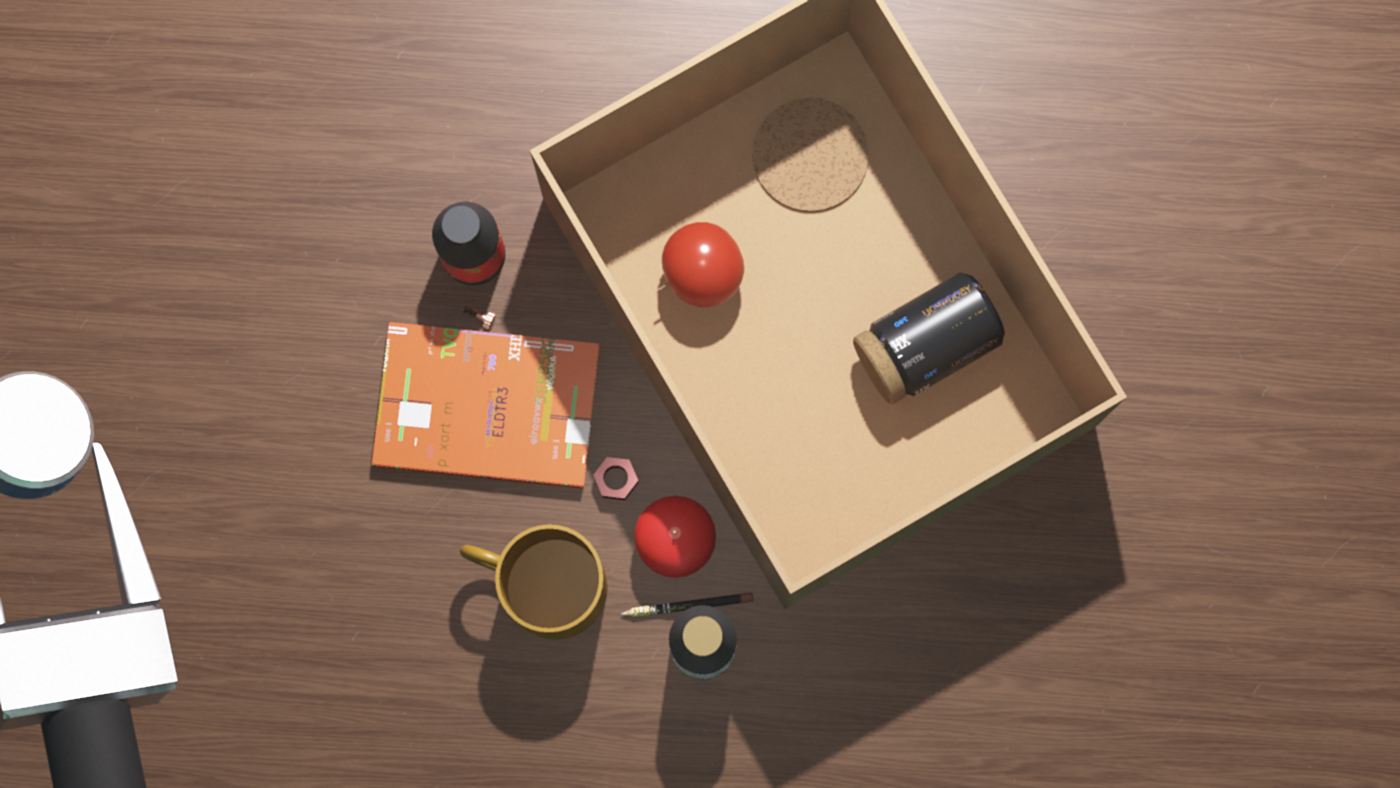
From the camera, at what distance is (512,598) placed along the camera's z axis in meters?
2.239

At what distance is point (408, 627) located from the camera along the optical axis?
2.239m

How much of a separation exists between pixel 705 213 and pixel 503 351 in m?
0.206

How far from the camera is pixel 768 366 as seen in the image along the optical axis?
2268 mm

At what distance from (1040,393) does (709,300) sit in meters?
0.288

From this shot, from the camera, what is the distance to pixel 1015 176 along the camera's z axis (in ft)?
7.526

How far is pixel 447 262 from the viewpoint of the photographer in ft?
7.234

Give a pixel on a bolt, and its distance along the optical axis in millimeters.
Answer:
(480, 316), 2267 millimeters

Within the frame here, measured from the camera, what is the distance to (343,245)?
228.7 centimetres

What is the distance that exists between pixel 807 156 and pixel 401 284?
0.357 metres

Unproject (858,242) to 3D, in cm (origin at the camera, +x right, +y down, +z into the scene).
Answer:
(13.3, -12.7, 228.3)

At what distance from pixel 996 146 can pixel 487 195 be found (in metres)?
0.431

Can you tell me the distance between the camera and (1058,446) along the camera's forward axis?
2.222 m

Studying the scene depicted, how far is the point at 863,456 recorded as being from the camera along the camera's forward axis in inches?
88.82

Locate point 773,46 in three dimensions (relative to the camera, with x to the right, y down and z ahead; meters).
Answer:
(0.060, -0.283, 2.219)

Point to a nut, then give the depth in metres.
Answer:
(606, 468), 2.241 metres
